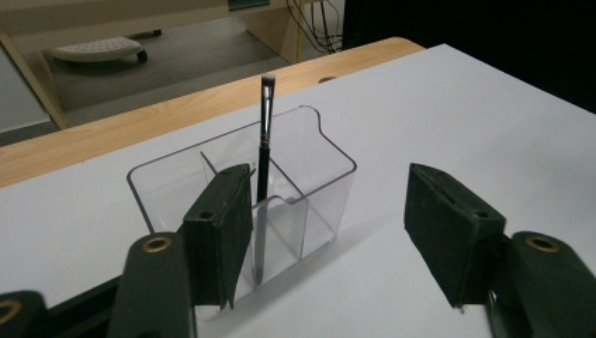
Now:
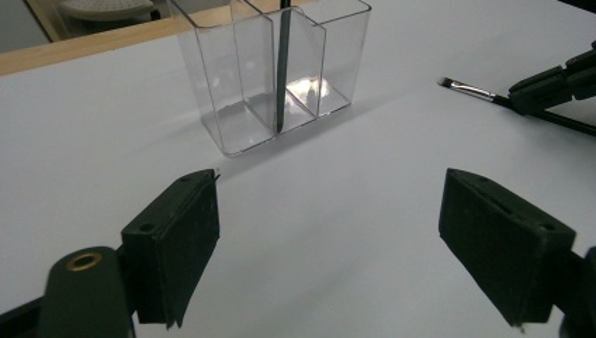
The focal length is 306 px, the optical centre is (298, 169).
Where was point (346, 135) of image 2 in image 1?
[331, 282]
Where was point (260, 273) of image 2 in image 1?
out of view
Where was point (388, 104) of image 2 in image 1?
[376, 235]
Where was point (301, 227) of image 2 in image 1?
out of view
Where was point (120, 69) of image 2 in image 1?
[88, 188]
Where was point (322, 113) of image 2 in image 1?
[306, 253]
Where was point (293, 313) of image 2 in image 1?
out of view
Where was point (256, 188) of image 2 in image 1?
out of view
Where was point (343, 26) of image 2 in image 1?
[327, 190]
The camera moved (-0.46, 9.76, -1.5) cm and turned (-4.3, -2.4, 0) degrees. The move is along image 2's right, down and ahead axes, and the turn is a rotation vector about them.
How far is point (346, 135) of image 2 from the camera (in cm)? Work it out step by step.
Match in image 1: (331, 282)
Lens distortion: small
Without the rotation = (331, 282) rotated by (4.3, 2.4, 0) degrees = (343, 257)
Disparity in y = 257 - 135 = 122 px
Pixels from centre = 257 - 169 = 88 px
Depth = (focal length * move down - pixels from centre * move ahead) / disparity = (306 * 9.76 - 88 * (-1.5)) / 122 = (2986.56 - (-132)) / 122 = 3118.56 / 122 = 25.6 cm
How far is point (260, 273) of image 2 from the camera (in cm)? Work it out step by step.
Match in image 1: out of view, so can't triangulate
Depth by eye ≈ 17.9 cm
